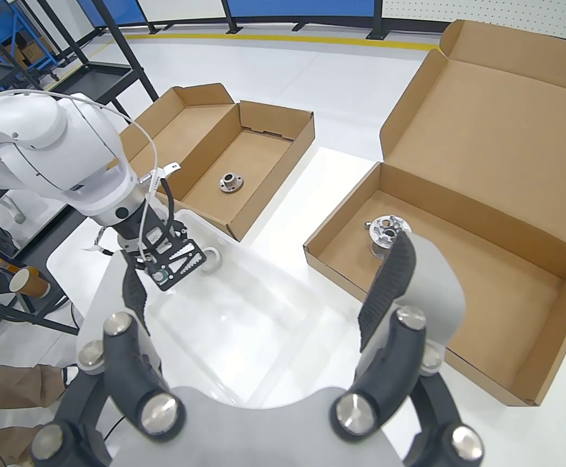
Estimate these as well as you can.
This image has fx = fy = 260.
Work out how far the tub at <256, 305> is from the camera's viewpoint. The distance between the camera and the tub at <256, 305> comes out to 0.438 m.
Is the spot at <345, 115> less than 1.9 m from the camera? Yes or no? Yes.
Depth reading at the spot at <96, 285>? Looking through the camera, the spot at <96, 285> is about 0.510 m away.
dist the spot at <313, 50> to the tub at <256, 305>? The direct distance between the spot at <313, 50> and the tub at <256, 305> works out to 1.919 m.
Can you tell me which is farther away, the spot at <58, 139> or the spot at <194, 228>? Between the spot at <58, 139> and the spot at <194, 228>, the more distant from the lens is the spot at <194, 228>.
